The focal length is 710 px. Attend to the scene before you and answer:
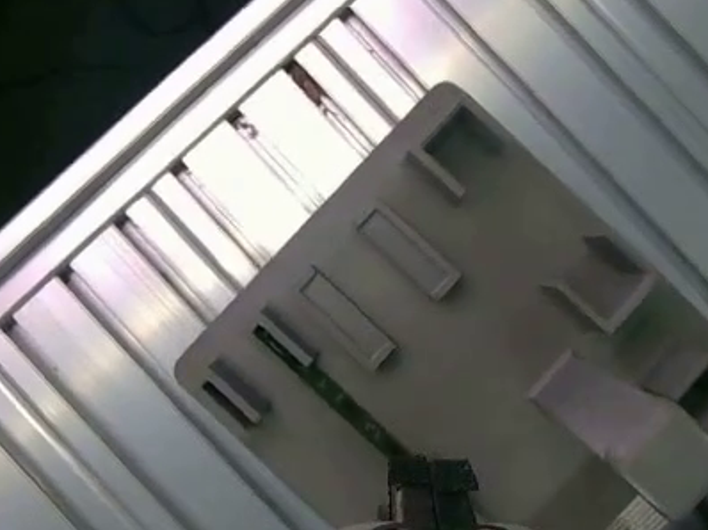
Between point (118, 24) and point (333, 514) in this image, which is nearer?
point (333, 514)

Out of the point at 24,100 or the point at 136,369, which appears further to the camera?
the point at 24,100

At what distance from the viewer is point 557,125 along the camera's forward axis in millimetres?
363

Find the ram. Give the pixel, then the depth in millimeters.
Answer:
(328, 390), 356 millimeters

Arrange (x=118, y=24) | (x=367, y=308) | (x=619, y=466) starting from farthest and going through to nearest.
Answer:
(x=118, y=24)
(x=367, y=308)
(x=619, y=466)

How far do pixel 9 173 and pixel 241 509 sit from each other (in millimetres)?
995

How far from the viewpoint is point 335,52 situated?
14.34 inches

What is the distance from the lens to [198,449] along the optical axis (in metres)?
0.37

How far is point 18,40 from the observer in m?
1.17

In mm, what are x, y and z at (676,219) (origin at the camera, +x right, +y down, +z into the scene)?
(169, -24, 360)

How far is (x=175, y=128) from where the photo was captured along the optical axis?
1.205 ft

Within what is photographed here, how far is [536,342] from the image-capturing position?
35.5 centimetres

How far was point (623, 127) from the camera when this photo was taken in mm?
360

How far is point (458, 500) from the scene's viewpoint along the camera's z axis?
0.476 feet

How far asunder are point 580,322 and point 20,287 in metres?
0.29

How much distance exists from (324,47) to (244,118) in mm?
56

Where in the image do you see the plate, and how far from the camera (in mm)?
(511, 262), 355 mm

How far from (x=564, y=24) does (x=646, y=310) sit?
15.5 cm

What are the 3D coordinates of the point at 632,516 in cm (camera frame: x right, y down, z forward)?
(14.4, 13.0, 36.5)
